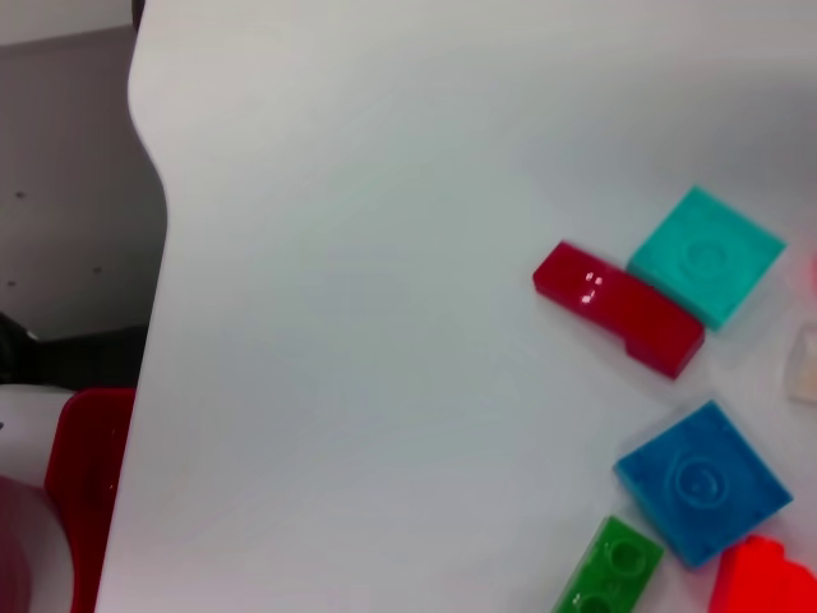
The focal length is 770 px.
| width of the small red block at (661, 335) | 1.7 cm |
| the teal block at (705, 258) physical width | 3.1 cm |
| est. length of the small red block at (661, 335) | 4.9 cm |
